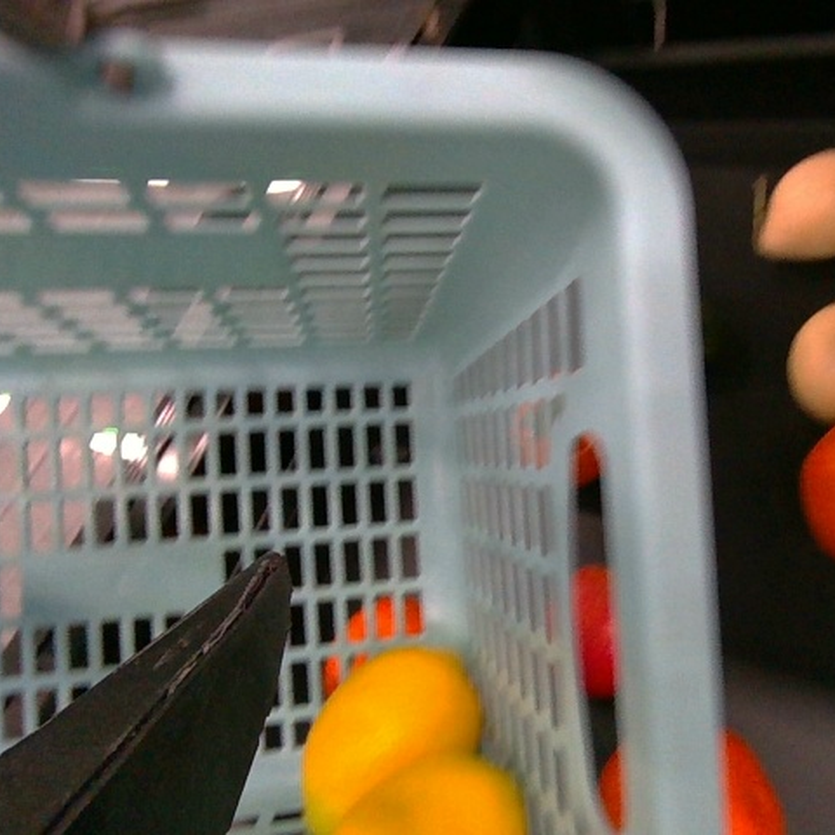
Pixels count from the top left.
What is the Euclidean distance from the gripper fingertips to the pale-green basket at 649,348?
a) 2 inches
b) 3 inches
b
